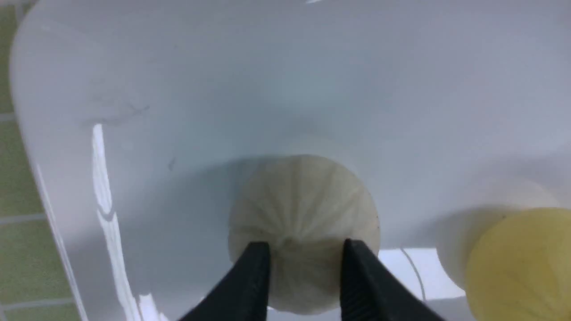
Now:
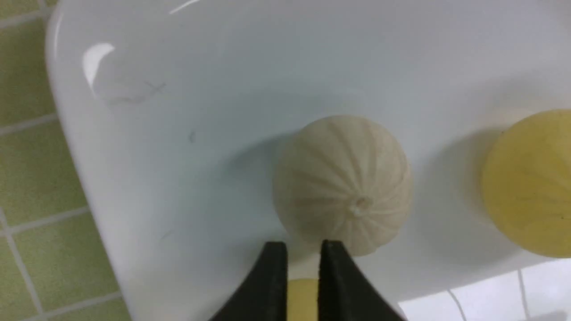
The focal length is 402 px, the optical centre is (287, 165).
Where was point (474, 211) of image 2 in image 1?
[453, 283]
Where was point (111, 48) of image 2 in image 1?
[89, 67]
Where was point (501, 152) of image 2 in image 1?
[495, 243]
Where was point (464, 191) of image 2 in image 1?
[448, 263]
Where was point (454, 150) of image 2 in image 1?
[448, 222]
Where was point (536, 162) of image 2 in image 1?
[528, 271]
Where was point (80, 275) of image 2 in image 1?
[40, 277]
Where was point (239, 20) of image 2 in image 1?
[242, 50]
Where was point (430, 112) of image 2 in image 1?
[432, 181]
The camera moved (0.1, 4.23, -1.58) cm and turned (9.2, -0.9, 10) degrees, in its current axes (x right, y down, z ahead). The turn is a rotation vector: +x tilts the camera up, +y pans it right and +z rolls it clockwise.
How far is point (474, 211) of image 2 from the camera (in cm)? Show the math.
In image 1: (453, 283)
Lens distortion: small
With the camera's turn undone = (453, 283) rotated by (-9.2, 0.9, -10) degrees = (495, 324)
Parallax in y = 324 - 211 = 113 px
Pixels from centre = 324 - 165 = 159 px
Depth = (focal length × move down - pixels from centre × move ahead) / parallax = (402 × 4.23 - 159 × (-1.58)) / 113 = (1700.46 - (-251.22)) / 113 = 1951.68 / 113 = 17.3 cm
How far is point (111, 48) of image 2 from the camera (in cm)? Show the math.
In image 1: (89, 67)
Lens distortion: small
With the camera's turn undone = (89, 67) rotated by (-9.2, 0.9, -10) degrees = (92, 168)
Parallax in y = 168 - 48 = 120 px
Pixels from centre = 168 - 165 = 3 px
Depth = (focal length × move down - pixels from centre × move ahead) / parallax = (402 × 4.23 - 3 × (-1.58)) / 120 = (1700.46 - (-4.74)) / 120 = 1705.2 / 120 = 14.2 cm
